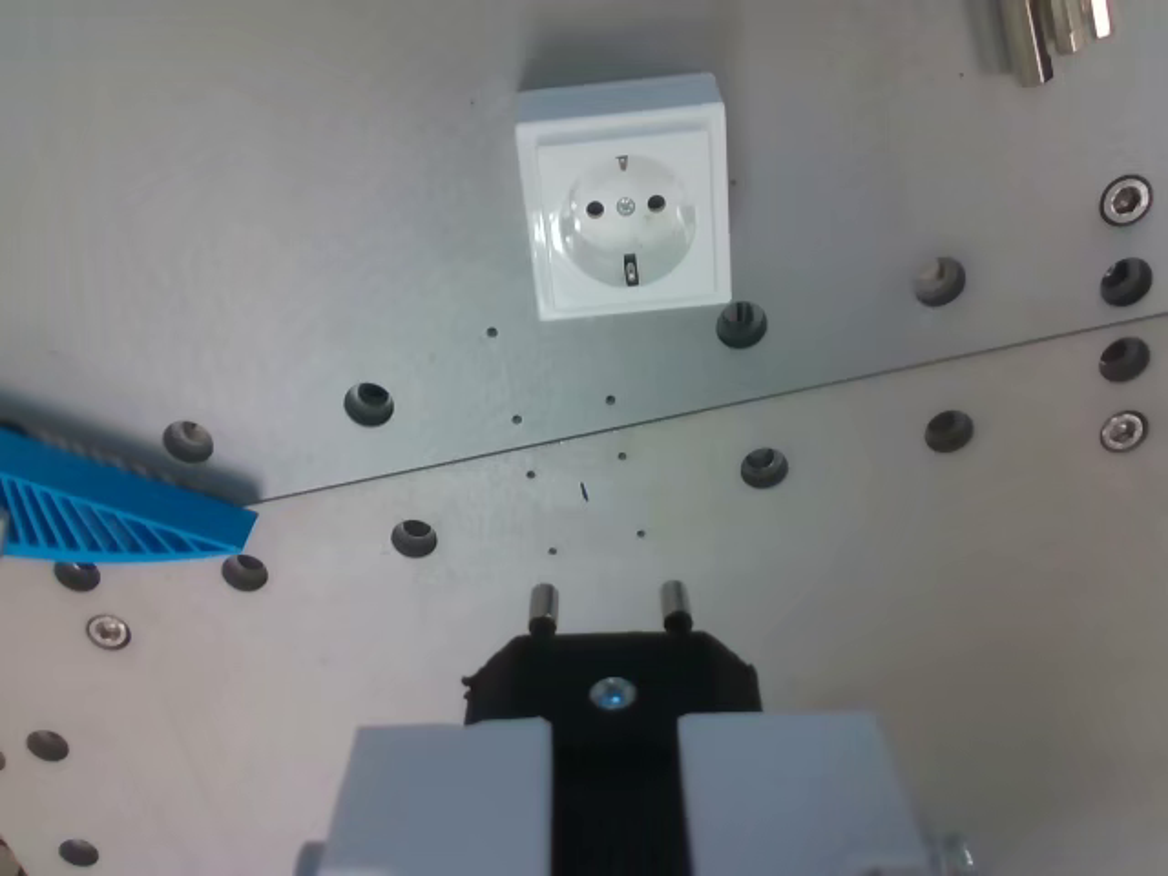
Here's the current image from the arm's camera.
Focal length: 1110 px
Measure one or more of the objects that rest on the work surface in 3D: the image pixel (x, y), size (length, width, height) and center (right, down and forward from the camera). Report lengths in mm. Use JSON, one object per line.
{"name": "white power socket", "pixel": [625, 185], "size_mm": [61, 59, 52], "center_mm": [13, -78, 350]}

